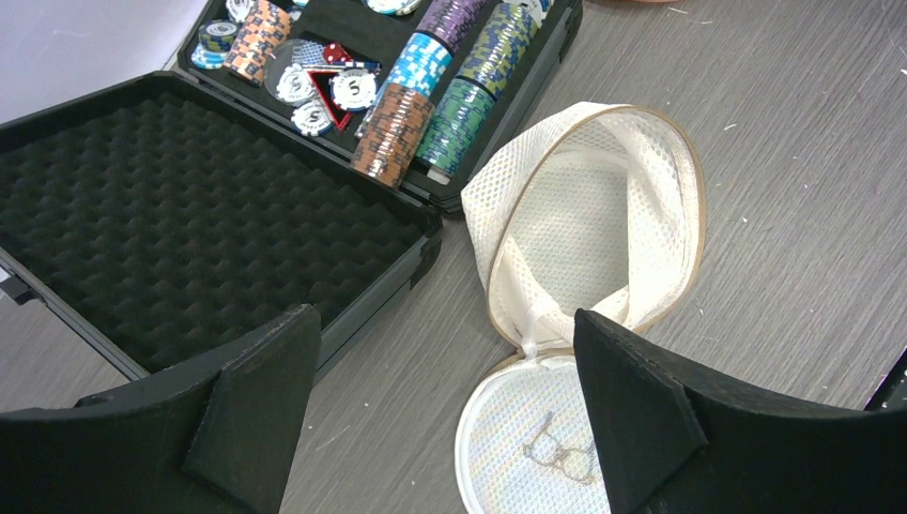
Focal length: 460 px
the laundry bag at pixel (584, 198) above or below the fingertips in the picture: above
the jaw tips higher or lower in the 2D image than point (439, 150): lower
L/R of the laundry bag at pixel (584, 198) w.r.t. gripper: right
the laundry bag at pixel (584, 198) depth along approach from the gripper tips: 7.9 in
